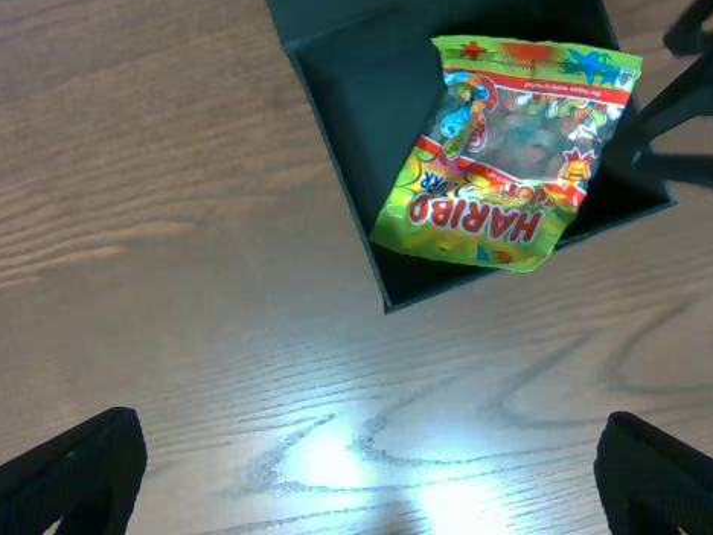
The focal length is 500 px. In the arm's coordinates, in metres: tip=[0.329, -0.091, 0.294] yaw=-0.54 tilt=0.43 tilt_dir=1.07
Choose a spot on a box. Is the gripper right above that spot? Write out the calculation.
Box: pixel (357, 31)
Going straight down, the gripper lands at: (371, 293)
Gap right in the image ~ -0.011 m
Gap up in the image ~ 0.179 m
Image right, in the arm's axes = (cos(yaw), sin(yaw)) = (cos(-0.54), sin(-0.54)) = (0.858, -0.514)
Image up, in the arm's axes = (-sin(yaw), cos(yaw)) = (0.514, 0.858)
Move = gap right * image right + gap up * image up = -0.011 * (0.858, -0.514) + 0.179 * (0.514, 0.858) = (0.083, 0.159) m
New position = tip + move = (0.329, -0.091) + (0.083, 0.159) = (0.412, 0.068) m
Length of the move = sqrt(0.083**2 + 0.159**2) = 0.179 m
Lined up (within 0.02 m)? 0.179 >= 0.02, so no
